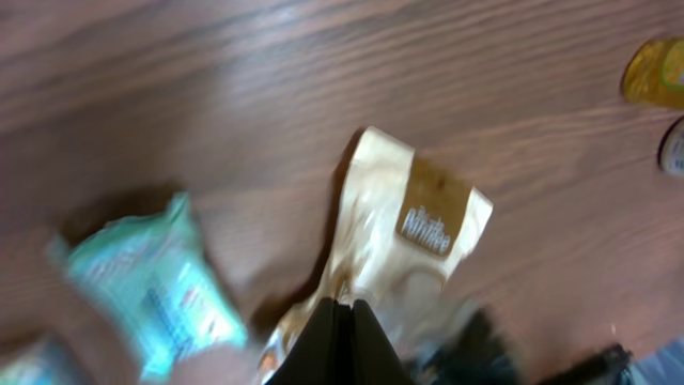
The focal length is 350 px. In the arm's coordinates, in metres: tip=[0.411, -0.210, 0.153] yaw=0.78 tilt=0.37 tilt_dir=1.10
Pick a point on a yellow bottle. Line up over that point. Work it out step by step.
Yellow bottle: pixel (654, 75)
Where the gripper would land: (261, 167)
Gap right in the picture ~ 0.342 m
Gap up in the picture ~ 0.063 m
Picture right, in the arm's axes = (cos(yaw), sin(yaw)) = (cos(0.78), sin(0.78)) = (0.711, 0.703)
Picture up, in the arm's axes = (-sin(yaw), cos(yaw)) = (-0.703, 0.711)
Move = gap right * picture right + gap up * picture up = 0.342 * (0.711, 0.703) + 0.063 * (-0.703, 0.711) = (0.199, 0.285) m
New position = tip + move = (0.411, -0.210) + (0.199, 0.285) = (0.610, 0.075) m
Length of the move = sqrt(0.199**2 + 0.285**2) = 0.348 m
Lined up before moving (within 0.02 m)? 0.348 >= 0.02, so no
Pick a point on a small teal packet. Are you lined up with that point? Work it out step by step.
Small teal packet: pixel (136, 267)
Where the gripper would land: (261, 167)
Gap right in the picture ~ -0.082 m
Gap up in the picture ~ -0.050 m
Picture right, in the arm's axes = (cos(yaw), sin(yaw)) = (cos(0.78), sin(0.78)) = (0.711, 0.703)
Picture up, in the arm's axes = (-sin(yaw), cos(yaw)) = (-0.703, 0.711)
Move = gap right * picture right + gap up * picture up = -0.082 * (0.711, 0.703) + (-0.050) * (-0.703, 0.711) = (-0.023, -0.093) m
New position = tip + move = (0.411, -0.210) + (-0.023, -0.093) = (0.388, -0.303) m
Length of the move = sqrt((-0.023)**2 + (-0.093)**2) = 0.096 m
Lined up (within 0.02 m)? 0.096 >= 0.02, so no
